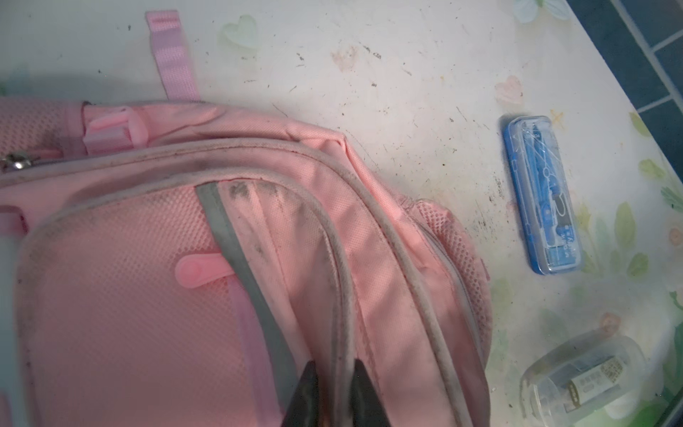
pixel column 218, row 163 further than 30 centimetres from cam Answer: No
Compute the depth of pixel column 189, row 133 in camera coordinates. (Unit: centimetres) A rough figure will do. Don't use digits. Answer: Sixteen centimetres
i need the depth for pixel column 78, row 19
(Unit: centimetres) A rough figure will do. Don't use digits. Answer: Twenty-one centimetres
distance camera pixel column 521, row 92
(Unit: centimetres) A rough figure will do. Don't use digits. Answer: Twenty-eight centimetres
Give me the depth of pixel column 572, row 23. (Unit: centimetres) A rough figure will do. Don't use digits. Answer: Thirty-one centimetres
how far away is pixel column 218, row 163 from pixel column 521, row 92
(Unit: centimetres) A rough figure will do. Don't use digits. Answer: Thirty-four centimetres
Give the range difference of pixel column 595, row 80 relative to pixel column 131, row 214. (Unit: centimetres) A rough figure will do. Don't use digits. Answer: Eighteen centimetres
